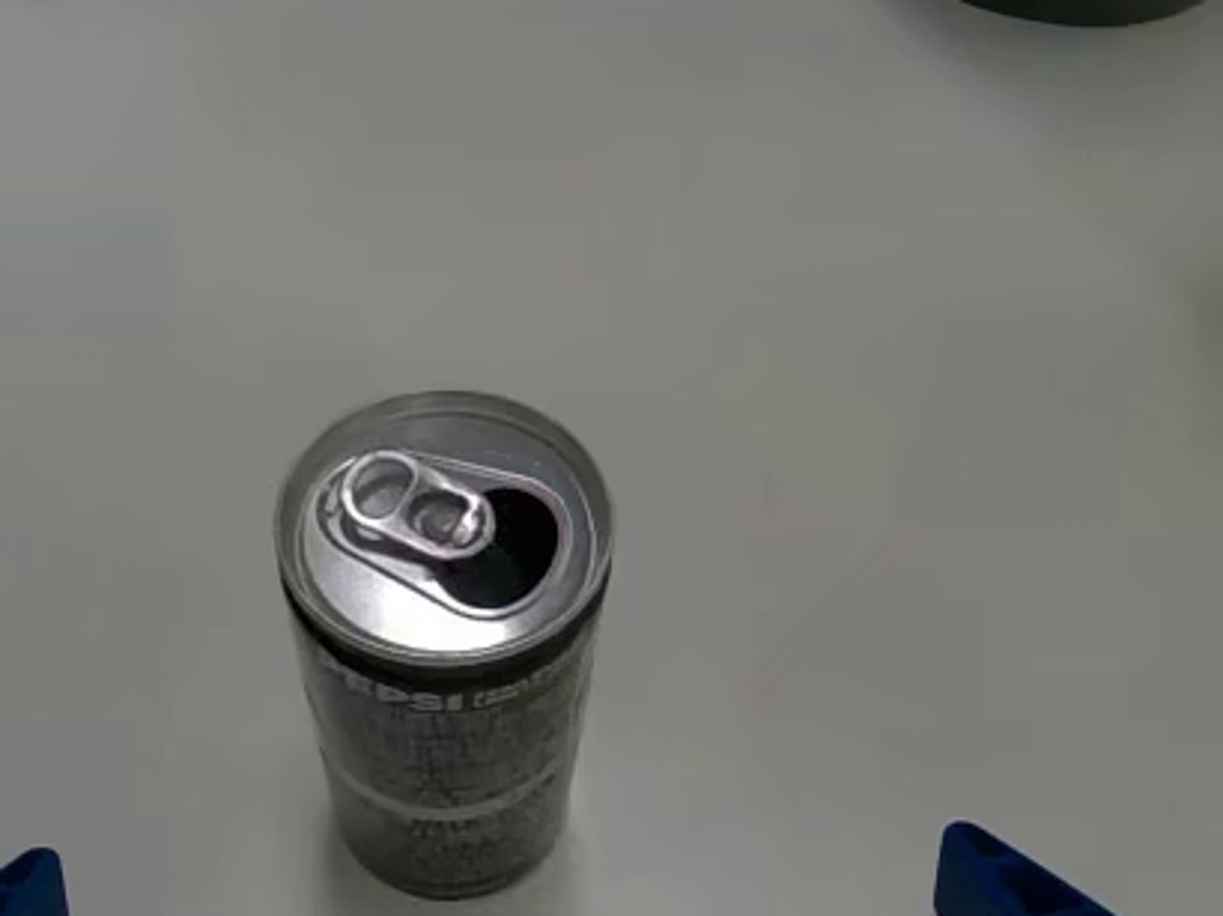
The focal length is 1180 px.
distance camera to the can: 7 inches
